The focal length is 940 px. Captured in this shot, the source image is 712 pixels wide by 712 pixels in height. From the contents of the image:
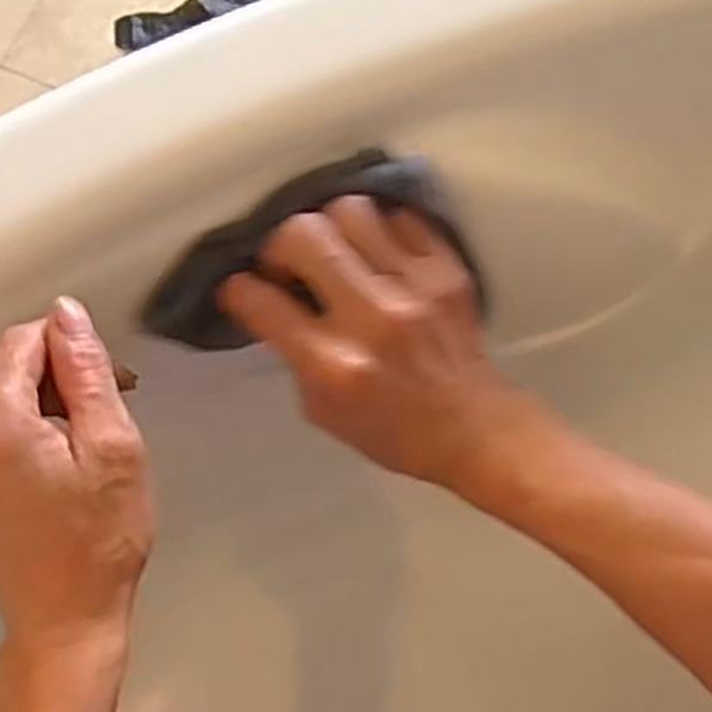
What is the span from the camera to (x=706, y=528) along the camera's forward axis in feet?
1.237

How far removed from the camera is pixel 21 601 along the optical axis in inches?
13.35

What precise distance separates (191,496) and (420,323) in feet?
1.244

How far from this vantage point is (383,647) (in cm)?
71.1

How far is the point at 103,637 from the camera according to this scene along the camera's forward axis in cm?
34.3

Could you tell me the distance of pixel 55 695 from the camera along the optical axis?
32.9 cm

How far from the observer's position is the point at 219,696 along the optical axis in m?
0.695

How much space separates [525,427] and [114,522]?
170 mm

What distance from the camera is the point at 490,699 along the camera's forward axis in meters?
0.708

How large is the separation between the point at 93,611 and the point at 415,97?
0.486 m

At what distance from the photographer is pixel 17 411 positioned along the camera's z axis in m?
0.329

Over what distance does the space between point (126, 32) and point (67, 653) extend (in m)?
0.859

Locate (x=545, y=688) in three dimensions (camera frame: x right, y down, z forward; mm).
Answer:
(144, 251, 710)

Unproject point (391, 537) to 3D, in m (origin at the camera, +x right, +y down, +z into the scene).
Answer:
(0.027, 0.139, 0.721)

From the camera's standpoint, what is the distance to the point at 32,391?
13.29 inches

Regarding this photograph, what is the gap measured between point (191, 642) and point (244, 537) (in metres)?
0.084

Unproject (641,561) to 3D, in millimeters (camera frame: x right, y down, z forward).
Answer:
(116, 83, 378)
